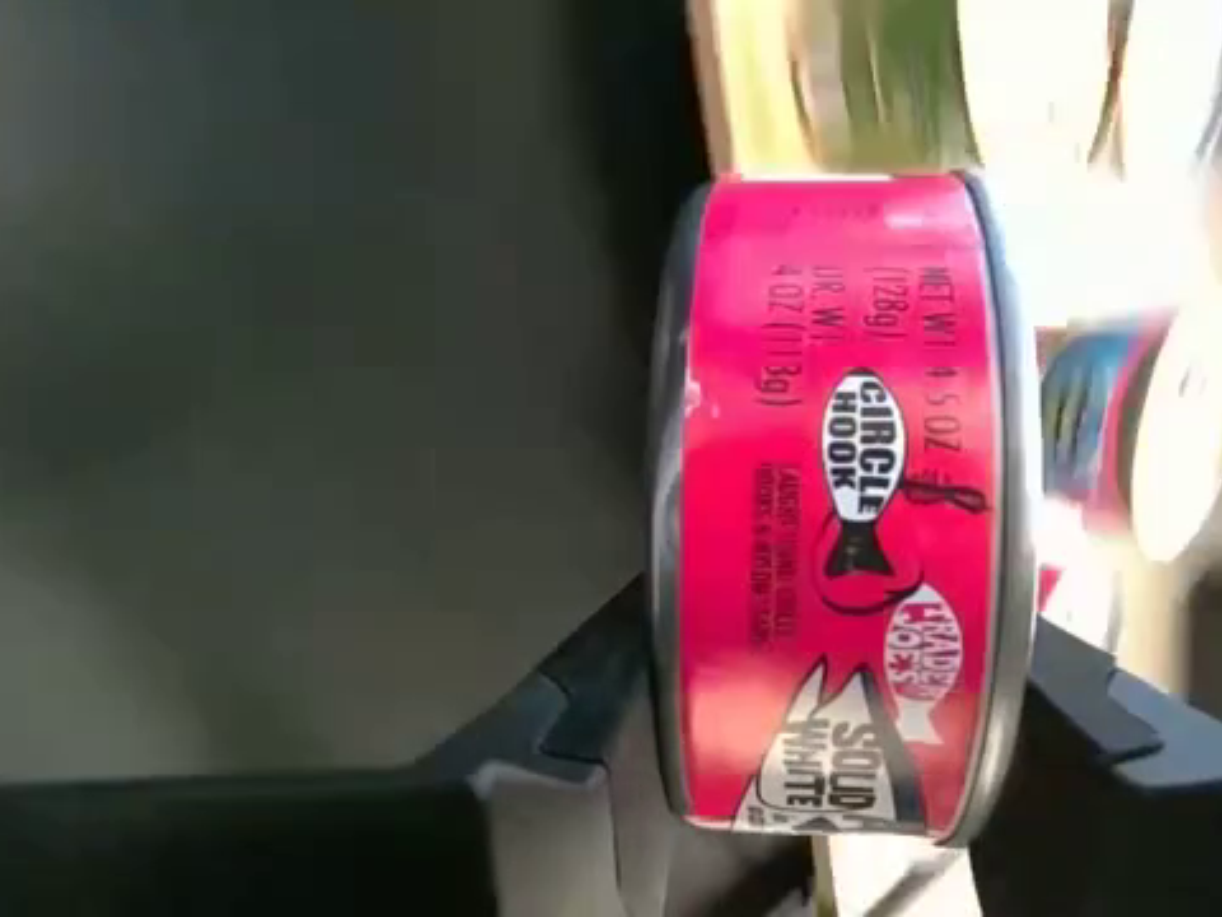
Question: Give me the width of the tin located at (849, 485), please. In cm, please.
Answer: It measures about 3.3 centimetres.

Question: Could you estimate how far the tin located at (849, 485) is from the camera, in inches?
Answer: Around 2.8 inches.

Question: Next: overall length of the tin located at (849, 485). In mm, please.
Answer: It's about 64 millimetres long.

